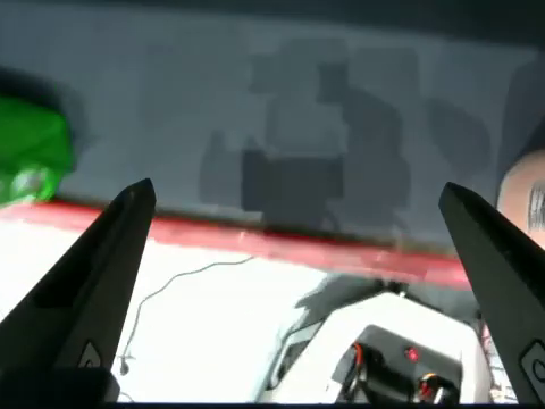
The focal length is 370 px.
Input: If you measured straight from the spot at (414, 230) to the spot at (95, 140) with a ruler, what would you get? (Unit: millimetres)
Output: 210 millimetres.
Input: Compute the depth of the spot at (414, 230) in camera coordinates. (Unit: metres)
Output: 0.232 metres.
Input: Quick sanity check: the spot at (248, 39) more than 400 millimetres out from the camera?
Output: No.
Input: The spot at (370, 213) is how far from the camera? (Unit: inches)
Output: 9.2 inches.
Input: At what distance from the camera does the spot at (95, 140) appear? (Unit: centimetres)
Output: 24.0 centimetres.
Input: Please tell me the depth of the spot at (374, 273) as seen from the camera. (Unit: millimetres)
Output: 233 millimetres.
